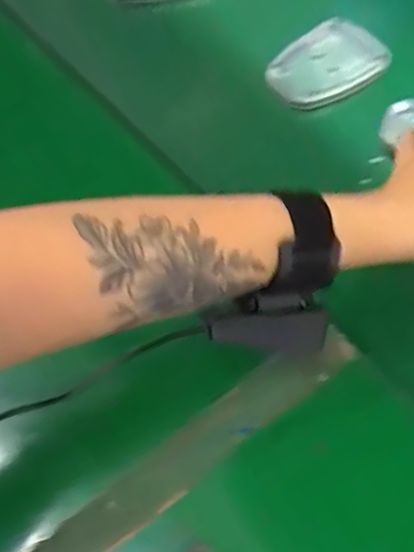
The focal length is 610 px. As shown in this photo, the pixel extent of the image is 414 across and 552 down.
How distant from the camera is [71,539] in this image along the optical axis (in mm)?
316

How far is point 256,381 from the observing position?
37.4cm

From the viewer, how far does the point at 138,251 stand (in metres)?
0.271

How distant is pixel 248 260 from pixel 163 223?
43 millimetres

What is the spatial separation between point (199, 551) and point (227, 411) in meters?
0.094

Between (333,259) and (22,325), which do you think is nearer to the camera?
(22,325)

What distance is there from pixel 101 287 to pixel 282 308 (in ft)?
0.371

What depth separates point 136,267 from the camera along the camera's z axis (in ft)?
0.885

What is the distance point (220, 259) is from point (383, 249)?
3.58 inches

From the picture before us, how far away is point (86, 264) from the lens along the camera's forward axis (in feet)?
0.861

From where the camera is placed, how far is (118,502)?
329mm

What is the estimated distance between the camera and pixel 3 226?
0.858 feet

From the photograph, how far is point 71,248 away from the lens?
0.857 feet

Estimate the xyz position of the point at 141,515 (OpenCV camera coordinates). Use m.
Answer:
(-0.037, 0.134, 0.327)

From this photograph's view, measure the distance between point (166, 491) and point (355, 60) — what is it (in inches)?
15.92

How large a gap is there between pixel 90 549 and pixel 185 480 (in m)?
0.064

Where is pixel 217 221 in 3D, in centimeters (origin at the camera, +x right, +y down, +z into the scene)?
(0.6, -2.3, 28.8)

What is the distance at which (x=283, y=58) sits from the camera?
55.3 centimetres

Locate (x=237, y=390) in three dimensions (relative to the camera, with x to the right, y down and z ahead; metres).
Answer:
(0.019, 0.072, 0.372)
